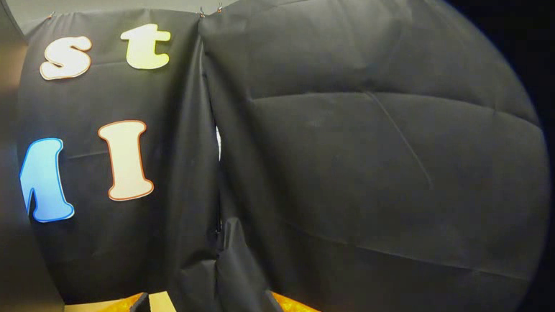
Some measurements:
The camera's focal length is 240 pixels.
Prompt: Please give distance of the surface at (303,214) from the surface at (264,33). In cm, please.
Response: Somewhere around 62.9 centimetres.

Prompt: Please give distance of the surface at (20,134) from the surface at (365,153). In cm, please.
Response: Somewhere around 97.2 centimetres.

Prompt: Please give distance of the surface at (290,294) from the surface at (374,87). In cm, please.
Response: Somewhere around 68.7 centimetres.

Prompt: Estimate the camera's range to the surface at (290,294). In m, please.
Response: 0.607 metres or so.

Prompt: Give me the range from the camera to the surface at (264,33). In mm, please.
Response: Roughly 657 millimetres.

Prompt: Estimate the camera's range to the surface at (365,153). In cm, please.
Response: Around 47.7 centimetres.

